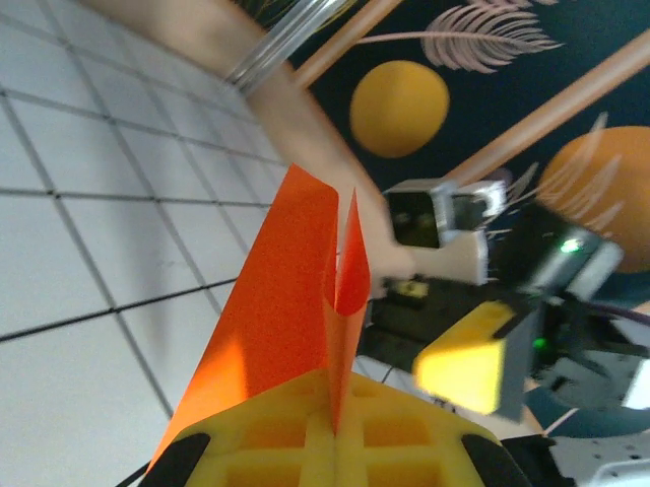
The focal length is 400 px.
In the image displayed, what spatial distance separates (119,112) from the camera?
42.3 centimetres

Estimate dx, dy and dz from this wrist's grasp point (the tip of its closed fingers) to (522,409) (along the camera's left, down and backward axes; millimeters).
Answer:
(-97, 46, -102)

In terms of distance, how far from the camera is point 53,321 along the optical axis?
240mm

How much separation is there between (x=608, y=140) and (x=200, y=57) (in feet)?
2.306

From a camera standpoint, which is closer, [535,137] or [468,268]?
[468,268]

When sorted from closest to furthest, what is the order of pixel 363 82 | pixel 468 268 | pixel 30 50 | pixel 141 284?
pixel 468 268 < pixel 141 284 < pixel 30 50 < pixel 363 82

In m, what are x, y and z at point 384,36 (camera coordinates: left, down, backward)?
(-0.116, -0.399, -0.758)

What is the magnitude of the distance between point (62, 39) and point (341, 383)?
1.654ft

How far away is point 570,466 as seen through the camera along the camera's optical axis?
1.241 ft

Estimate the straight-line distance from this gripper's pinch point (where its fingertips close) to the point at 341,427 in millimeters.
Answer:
28

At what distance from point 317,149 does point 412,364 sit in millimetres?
606

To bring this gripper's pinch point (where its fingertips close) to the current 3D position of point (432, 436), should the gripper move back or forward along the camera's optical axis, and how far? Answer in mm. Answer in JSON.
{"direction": "back", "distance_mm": 30}

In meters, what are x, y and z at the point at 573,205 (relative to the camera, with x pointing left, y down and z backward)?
(-0.405, -0.066, -0.645)

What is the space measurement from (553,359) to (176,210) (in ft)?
1.172

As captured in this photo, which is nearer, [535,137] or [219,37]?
[535,137]

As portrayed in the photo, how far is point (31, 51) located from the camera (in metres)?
0.367

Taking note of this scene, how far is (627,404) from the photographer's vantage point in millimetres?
290

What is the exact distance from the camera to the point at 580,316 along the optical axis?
0.950ft

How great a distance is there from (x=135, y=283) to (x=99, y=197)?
8.3cm

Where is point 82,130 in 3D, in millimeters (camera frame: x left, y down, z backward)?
(218, -105, -361)

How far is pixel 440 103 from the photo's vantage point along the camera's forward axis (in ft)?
2.387

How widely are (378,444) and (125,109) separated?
1.532 feet

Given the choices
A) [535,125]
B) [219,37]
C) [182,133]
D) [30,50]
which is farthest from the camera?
[219,37]

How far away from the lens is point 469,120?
70.9 cm

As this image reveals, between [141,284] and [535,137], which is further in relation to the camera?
[535,137]

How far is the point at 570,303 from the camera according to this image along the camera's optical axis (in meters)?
0.293

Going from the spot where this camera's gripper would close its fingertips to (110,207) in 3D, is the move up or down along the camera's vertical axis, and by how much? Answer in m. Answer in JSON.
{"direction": "up", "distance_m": 0.066}
